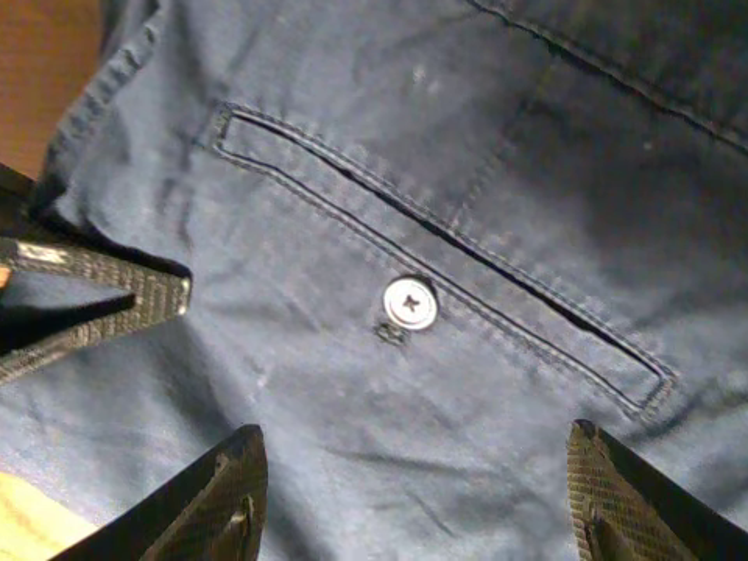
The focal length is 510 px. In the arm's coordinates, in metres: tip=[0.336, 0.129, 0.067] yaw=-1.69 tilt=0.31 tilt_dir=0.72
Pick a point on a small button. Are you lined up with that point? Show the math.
Small button: at (410, 301)
Going straight down, the gripper lands at: (463, 341)
Offset right in the picture: about -0.018 m
Offset up in the picture: about 0.012 m
Picture right, in the arm's axes = (cos(yaw), sin(yaw)) = (cos(-1.69), sin(-1.69)) = (-0.119, -0.993)
Picture up, in the arm's axes = (-sin(yaw), cos(yaw)) = (0.993, -0.119)
Move = offset right * picture right + offset up * picture up = -0.018 * (-0.119, -0.993) + 0.012 * (0.993, -0.119) = (0.014, 0.016) m
Goal = tip + move = (0.336, 0.129) + (0.014, 0.016) = (0.350, 0.145) m
Distance to move = sqrt(0.014^2 + 0.016^2) = 0.021 m
Lined up (within 0.02 m)? 0.021 >= 0.02, so no
